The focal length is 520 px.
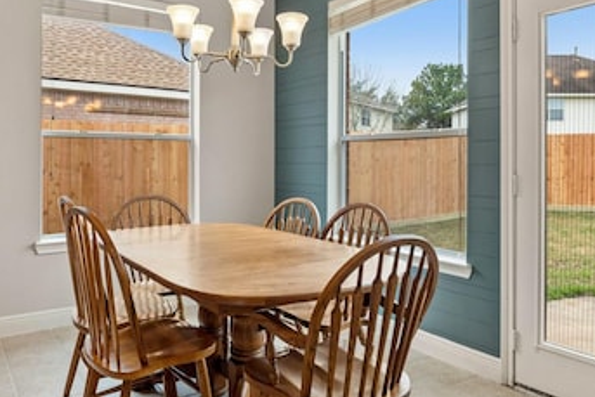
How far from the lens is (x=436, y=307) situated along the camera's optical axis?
3287mm

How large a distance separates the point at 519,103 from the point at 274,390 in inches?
77.5

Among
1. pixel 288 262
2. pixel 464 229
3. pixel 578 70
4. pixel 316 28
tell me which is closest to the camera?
pixel 288 262

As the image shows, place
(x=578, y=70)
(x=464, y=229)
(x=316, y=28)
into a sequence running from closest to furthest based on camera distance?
(x=578, y=70)
(x=464, y=229)
(x=316, y=28)

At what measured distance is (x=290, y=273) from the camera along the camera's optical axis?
77.2 inches

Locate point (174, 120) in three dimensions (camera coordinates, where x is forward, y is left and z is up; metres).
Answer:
(4.07, 1.00, 0.64)

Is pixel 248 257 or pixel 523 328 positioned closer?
pixel 248 257

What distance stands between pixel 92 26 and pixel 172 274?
8.27 ft

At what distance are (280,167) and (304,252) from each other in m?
2.27

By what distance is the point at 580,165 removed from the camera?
258cm

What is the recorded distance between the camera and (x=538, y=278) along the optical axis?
2.76 meters

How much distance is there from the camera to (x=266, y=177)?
4.56 meters

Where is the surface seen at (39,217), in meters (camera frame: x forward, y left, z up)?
(3.44, 1.77, -0.12)

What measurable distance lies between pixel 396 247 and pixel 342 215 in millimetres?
1458

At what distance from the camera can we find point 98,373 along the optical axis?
197cm

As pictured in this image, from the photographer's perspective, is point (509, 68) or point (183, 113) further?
point (183, 113)

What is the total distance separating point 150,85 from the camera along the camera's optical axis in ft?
12.9

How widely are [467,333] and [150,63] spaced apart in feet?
9.54

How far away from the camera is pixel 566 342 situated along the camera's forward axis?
105 inches

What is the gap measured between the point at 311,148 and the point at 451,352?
183cm

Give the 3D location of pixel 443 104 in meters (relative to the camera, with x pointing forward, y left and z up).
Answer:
(3.25, -0.89, 0.59)

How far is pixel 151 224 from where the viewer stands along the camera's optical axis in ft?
11.2

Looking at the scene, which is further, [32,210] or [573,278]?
[32,210]
